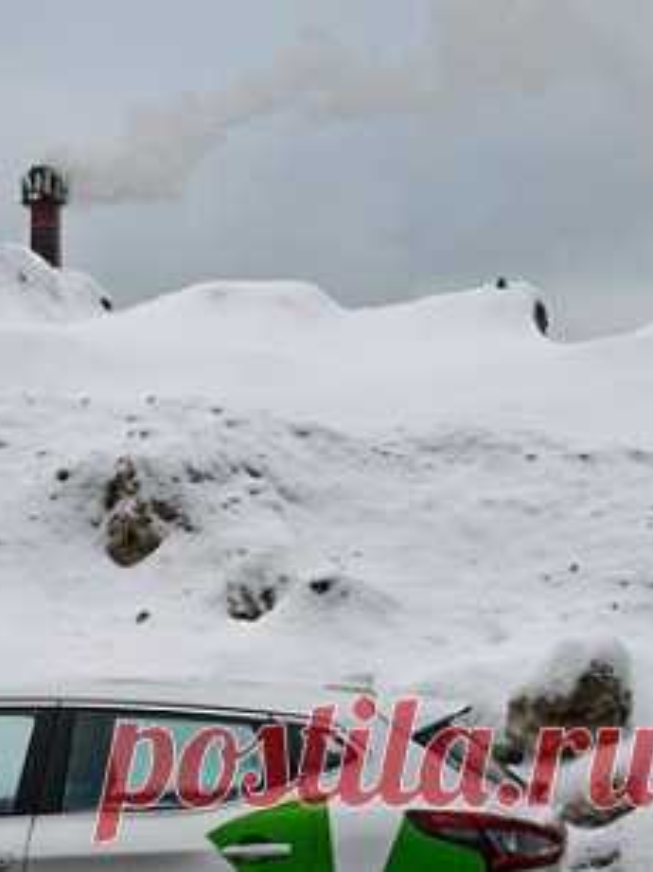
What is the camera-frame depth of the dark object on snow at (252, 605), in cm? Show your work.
Opposite edges: (226, 601), (277, 601)
Actual span across the view ≈ 37.1 cm
Span in the image = 277 - 226 = 51 px
Focal length ≈ 1870 px
Distance from the camera = focal length × actual span / span in the image = 1870 × 37.1 / 51 = 1360.3 cm
